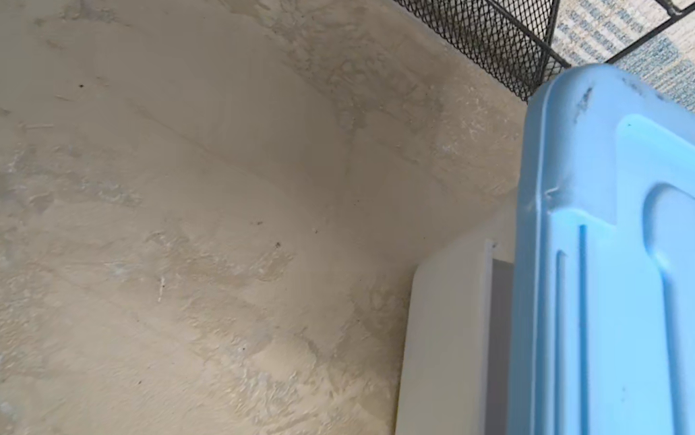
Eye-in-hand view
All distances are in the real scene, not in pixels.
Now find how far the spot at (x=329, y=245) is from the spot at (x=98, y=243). About 4.7 inches
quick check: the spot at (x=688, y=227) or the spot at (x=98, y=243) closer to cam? The spot at (x=688, y=227)
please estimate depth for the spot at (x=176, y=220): About 10.7 inches
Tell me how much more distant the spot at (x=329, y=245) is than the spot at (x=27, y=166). About 1.7 inches
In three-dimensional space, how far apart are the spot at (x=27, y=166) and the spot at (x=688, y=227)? About 12.0 inches
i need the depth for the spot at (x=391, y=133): About 13.5 inches
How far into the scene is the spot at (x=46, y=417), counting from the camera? About 8.9 inches
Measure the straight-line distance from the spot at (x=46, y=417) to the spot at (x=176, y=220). About 3.9 inches
